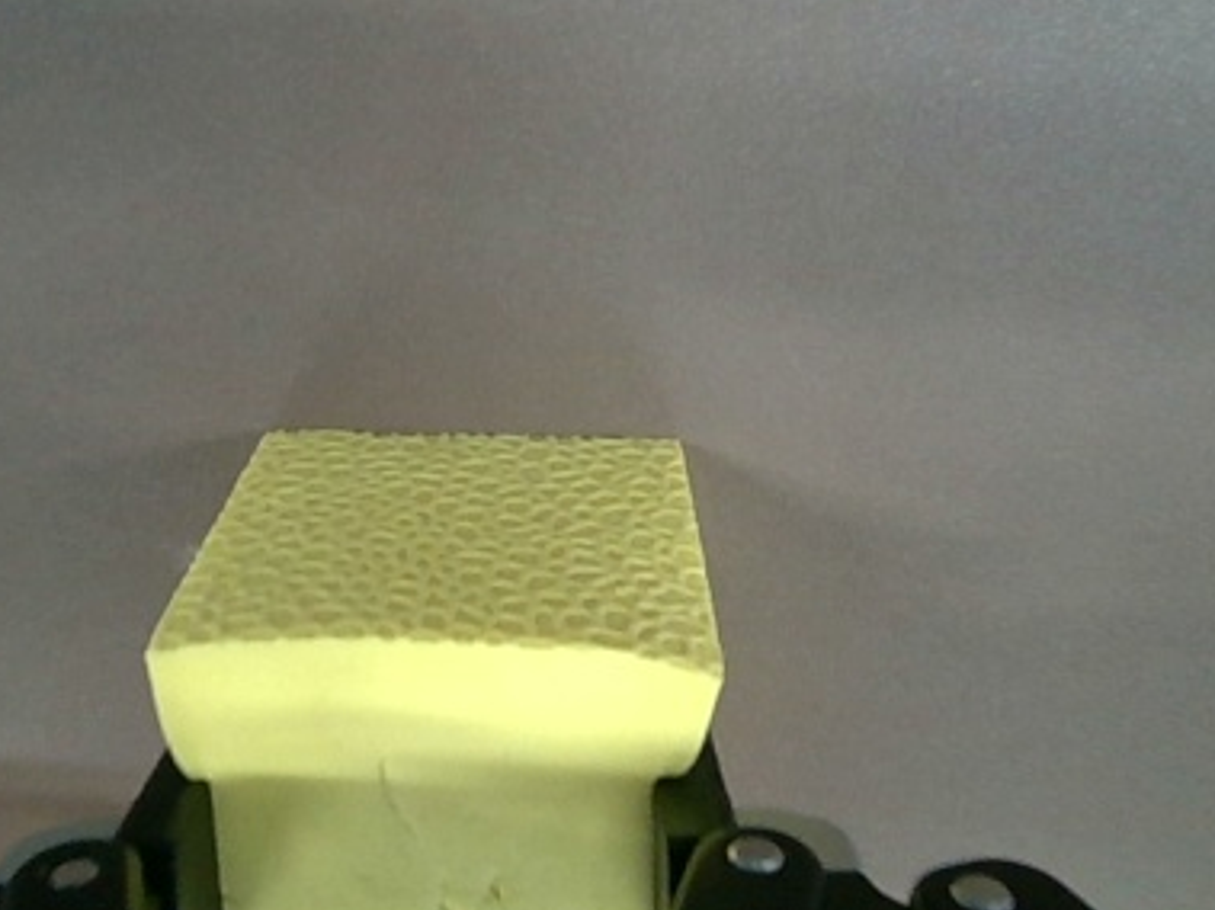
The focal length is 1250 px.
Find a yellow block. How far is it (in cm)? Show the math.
Position in the image: (437, 645)
Endpoints: (171, 746), (697, 746)
Size in the image = 697 − 171 = 526 px
Actual size ≈ 5.4 cm
Depth = focal length × actual size / size in the image = 1250 × 5.4 / 526 = 12.8 cm
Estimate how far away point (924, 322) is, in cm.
17.6
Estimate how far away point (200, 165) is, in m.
0.174
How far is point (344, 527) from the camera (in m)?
0.150
